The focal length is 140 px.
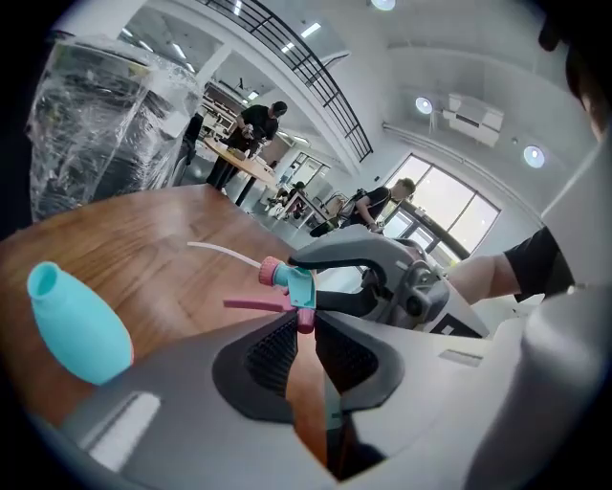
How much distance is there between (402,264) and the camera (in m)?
0.110

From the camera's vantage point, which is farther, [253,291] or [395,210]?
[395,210]

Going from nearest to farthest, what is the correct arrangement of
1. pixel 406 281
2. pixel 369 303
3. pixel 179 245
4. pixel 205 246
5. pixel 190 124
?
pixel 406 281, pixel 369 303, pixel 179 245, pixel 205 246, pixel 190 124

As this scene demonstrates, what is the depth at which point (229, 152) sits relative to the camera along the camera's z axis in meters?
1.305

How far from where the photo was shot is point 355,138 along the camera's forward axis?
3784 mm

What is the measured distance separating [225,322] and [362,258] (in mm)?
240

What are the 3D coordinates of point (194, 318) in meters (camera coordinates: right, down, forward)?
(-0.171, 0.121, 0.176)

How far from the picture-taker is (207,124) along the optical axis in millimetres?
2279

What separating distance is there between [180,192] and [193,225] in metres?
0.156

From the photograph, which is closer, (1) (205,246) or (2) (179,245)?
(2) (179,245)

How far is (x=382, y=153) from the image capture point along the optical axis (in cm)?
407.0

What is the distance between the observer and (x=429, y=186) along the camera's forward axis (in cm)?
330.7

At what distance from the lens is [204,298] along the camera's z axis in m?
0.212

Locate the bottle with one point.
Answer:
(76,322)

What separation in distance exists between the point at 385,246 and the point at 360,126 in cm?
510.8

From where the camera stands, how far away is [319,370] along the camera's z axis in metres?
0.241

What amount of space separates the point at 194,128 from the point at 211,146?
0.748ft

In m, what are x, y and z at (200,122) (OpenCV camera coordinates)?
(-0.854, -0.962, 0.823)
